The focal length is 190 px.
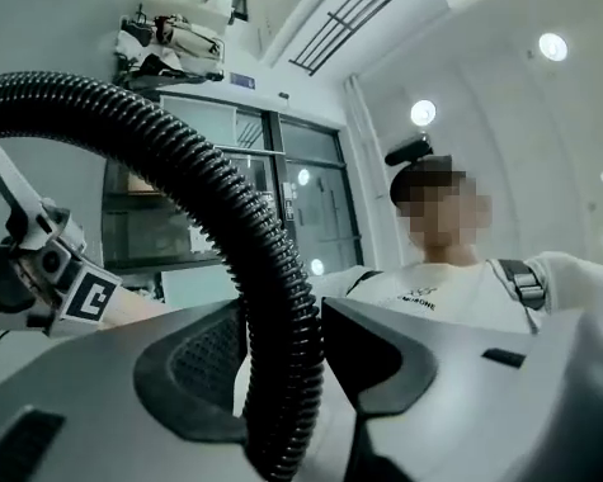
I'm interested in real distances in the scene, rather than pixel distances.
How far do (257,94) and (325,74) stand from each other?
2015mm

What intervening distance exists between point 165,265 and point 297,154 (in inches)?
113.74

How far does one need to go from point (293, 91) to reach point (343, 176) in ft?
6.86

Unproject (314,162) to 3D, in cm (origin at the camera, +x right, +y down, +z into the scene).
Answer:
(26.6, -151.4, 353.0)

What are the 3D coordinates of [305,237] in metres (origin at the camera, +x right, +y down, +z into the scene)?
(0.067, -0.053, 3.359)

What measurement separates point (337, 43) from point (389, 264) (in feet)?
15.03

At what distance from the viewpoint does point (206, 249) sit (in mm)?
2290

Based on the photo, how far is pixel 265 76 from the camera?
2.61m

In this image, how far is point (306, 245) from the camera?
3.37 m

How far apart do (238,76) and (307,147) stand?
188.5 centimetres

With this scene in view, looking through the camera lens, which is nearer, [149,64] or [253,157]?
[149,64]

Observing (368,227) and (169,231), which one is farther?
(368,227)

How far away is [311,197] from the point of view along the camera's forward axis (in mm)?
3528

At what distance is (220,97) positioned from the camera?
2.32 m

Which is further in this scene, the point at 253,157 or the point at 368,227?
the point at 368,227

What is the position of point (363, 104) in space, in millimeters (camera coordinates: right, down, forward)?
(1477, -3001, 3563)

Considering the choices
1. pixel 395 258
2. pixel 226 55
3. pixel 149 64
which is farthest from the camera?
pixel 395 258

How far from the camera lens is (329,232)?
146.44 inches

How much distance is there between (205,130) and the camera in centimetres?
235.3

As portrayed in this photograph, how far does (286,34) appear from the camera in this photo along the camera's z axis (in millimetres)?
2077

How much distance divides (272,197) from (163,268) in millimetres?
1833

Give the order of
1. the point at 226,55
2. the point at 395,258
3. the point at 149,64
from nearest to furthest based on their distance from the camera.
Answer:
the point at 149,64 → the point at 226,55 → the point at 395,258

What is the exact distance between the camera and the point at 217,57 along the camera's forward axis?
174.9 centimetres
